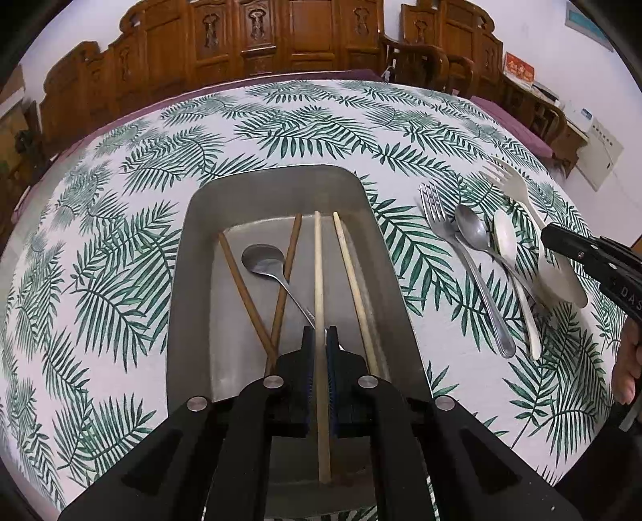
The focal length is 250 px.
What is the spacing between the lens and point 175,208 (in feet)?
0.740

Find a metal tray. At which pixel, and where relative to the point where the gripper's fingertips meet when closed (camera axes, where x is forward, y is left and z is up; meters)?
(193, 281), offset (0.016, 0.083, 0.029)

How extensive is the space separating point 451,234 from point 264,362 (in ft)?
0.648

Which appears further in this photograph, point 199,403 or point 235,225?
point 235,225

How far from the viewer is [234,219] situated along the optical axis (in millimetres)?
200

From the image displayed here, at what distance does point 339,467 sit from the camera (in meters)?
0.116

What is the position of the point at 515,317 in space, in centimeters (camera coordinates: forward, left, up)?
(16.9, -17.5, -4.0)

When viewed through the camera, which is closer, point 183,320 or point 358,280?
point 183,320

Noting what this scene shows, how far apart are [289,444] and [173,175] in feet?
1.031

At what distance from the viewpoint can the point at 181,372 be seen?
109 millimetres

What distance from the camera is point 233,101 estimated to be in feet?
1.266

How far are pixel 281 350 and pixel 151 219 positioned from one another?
7.96 inches

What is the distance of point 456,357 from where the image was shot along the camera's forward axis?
0.504 feet

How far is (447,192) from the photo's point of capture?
0.247 meters

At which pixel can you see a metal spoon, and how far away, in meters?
(263, 261), 0.185 meters

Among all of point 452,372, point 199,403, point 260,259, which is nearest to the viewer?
point 199,403

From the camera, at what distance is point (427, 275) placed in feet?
0.621

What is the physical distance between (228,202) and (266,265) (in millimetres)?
60

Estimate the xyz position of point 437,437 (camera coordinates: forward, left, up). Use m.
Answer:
(0.053, -0.033, -0.047)
